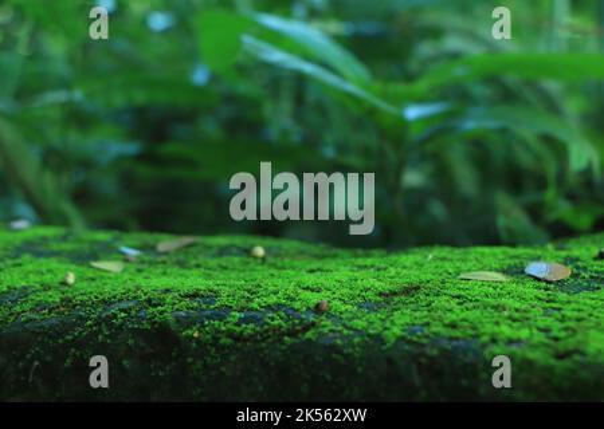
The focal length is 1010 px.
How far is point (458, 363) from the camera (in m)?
0.490
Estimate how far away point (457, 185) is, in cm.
103.2
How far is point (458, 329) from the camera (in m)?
0.510
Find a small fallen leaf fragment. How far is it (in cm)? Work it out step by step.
Pixel: (483, 276)
Endpoints: (459, 275), (508, 278)
Span in pixels = √((508 - 459)² + (278 - 275)²) = 49 px
Physical span ≈ 2.9 cm
Distance = focal length · physical span / span in pixels = 1010 · 2.9 / 49 = 59.8 cm
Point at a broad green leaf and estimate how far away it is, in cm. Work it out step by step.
Pixel: (312, 71)
Endpoints: (243, 40), (400, 114)
Span in pixels = √((400 - 243)² + (114 - 40)²) = 174 px
Physical span ≈ 13.4 cm
Distance = focal length · physical span / span in pixels = 1010 · 13.4 / 174 = 77.8 cm
